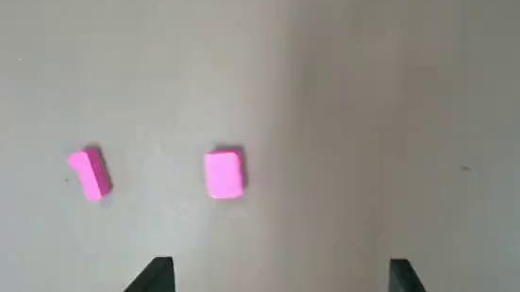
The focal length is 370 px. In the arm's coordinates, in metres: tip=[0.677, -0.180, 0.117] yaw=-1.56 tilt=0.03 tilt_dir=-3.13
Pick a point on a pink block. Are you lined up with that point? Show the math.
Pink block: at (87, 161)
Going straight down, the gripper lands at: (295, 187)
Gap right in the image ≈ -0.151 m
Gap up in the image ≈ 0.023 m
Image right, in the arm's axes = (cos(yaw), sin(yaw)) = (cos(-1.56), sin(-1.56)) = (0.011, -1.000)
Image up, in the arm's axes = (-sin(yaw), cos(yaw)) = (1.000, 0.011)
Move = gap right × image right + gap up × image up = -0.151 × (0.011, -1.000) + 0.023 × (1.000, 0.011) = (0.021, 0.151) m
Target = tip + move = (0.677, -0.180) + (0.021, 0.151) = (0.698, -0.029) m
Distance to move = √(0.021² + 0.151²) = 0.152 m
Lined up (within 0.02 m)? 0.152 ≥ 0.02, so no
